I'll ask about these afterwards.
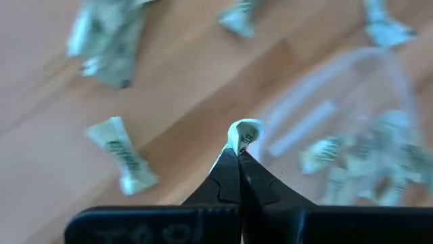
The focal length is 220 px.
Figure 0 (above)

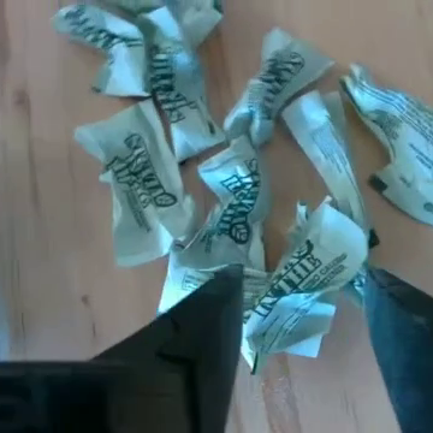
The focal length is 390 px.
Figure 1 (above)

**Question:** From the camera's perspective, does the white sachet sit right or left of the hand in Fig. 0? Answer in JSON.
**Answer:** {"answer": "left"}

